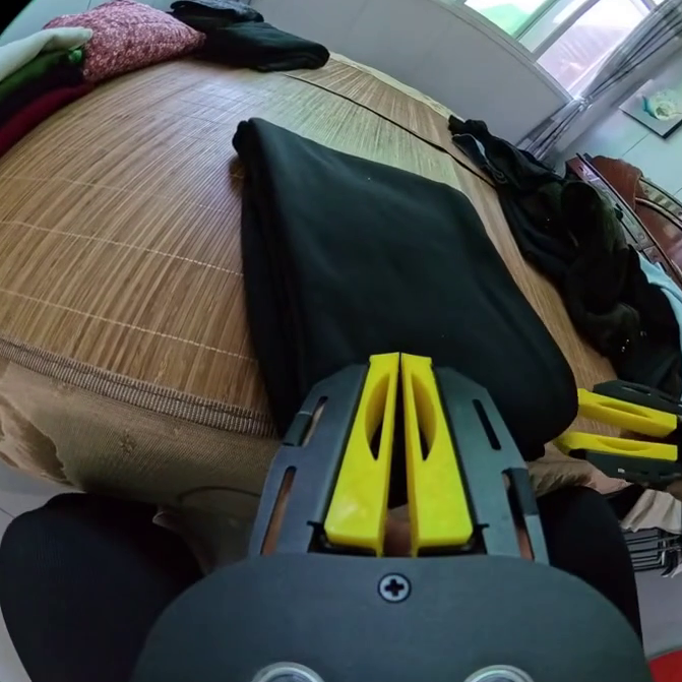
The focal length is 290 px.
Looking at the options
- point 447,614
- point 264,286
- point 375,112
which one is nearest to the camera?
point 447,614

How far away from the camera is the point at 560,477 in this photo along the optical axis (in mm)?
302

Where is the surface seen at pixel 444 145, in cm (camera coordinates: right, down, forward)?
(29.4, -62.3, 74.7)

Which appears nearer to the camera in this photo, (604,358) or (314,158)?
(314,158)

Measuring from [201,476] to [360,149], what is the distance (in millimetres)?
564

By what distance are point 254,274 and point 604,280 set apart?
2.540 ft

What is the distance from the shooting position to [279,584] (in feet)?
0.146

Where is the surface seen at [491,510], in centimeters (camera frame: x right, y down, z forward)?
(3.6, 4.2, 5.6)

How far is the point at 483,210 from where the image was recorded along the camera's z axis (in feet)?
1.935

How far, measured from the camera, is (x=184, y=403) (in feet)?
0.598

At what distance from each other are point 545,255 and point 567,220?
18.4 cm

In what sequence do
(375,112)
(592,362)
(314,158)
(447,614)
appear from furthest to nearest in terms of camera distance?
1. (375,112)
2. (592,362)
3. (314,158)
4. (447,614)

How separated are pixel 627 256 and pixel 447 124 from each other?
933 millimetres

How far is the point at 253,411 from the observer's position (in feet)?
0.647

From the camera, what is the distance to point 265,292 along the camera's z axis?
22.0 cm

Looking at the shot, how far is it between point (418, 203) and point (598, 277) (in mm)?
575

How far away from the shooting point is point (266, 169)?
0.241 metres

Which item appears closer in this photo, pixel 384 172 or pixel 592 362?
pixel 384 172

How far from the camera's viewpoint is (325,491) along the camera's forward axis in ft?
0.225

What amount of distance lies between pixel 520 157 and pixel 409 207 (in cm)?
80.5

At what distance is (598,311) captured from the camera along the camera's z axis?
50.7 centimetres

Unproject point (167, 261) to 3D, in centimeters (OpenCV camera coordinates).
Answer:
(-15.5, -7.1, 22.8)

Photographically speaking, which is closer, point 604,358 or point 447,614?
point 447,614
